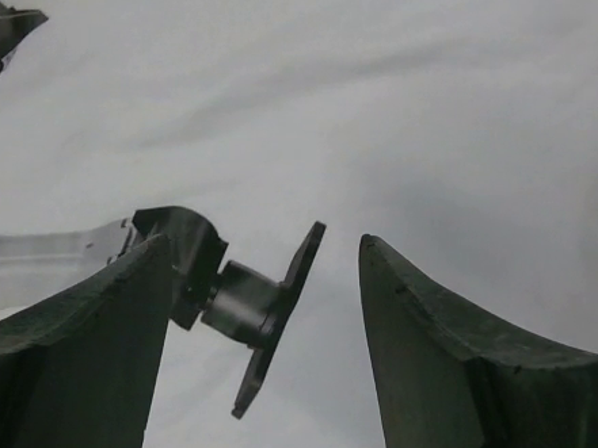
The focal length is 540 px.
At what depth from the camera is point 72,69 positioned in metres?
0.262

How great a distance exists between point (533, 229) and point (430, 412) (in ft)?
0.767

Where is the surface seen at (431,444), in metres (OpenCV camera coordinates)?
(0.019, 0.031, 0.078)

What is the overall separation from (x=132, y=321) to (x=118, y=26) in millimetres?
199

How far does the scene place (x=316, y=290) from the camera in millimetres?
287

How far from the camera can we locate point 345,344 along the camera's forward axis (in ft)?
0.963

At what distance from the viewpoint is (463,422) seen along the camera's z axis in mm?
65

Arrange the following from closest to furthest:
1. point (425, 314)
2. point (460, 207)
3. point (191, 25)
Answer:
point (425, 314) → point (191, 25) → point (460, 207)

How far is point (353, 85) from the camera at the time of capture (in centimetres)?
26.6

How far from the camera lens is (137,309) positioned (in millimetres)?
114

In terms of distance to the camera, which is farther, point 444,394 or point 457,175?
point 457,175

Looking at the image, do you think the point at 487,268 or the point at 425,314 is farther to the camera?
the point at 487,268

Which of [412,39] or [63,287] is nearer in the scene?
[412,39]

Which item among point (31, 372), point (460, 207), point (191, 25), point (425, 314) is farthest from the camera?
point (460, 207)

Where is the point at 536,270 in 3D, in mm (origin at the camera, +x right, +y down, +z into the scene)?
(127, 24, 290)

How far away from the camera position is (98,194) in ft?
0.904

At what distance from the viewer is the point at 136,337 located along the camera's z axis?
0.113 meters

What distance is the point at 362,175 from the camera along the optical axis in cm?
27.5

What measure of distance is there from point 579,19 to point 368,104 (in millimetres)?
115

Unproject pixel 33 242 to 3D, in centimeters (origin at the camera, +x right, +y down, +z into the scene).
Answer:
(-14.1, 1.0, 28.0)

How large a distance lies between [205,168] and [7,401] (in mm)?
217

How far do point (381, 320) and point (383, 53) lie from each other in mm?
183

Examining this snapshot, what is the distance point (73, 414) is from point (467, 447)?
5.6 cm
